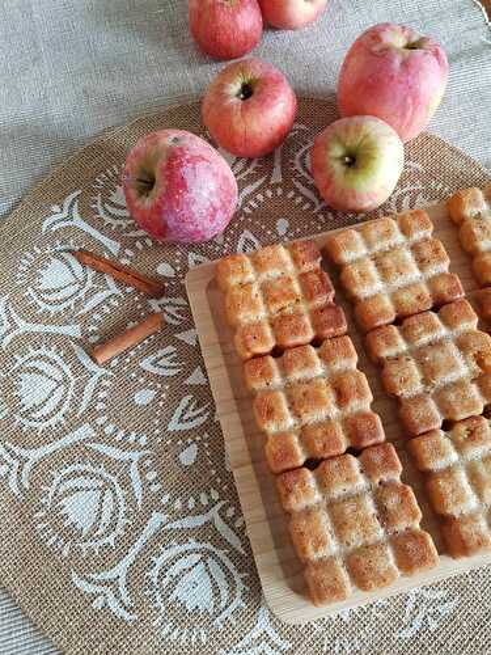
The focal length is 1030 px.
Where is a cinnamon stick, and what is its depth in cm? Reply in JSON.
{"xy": [119, 273], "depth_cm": 74.5}
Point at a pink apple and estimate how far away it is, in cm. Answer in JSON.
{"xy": [393, 77], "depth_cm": 72.9}
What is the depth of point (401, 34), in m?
0.75
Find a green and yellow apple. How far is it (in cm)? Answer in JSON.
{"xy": [356, 163], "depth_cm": 72.7}
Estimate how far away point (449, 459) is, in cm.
66.8
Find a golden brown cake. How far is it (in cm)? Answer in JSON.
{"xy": [355, 524], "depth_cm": 65.0}
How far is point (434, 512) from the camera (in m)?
0.67
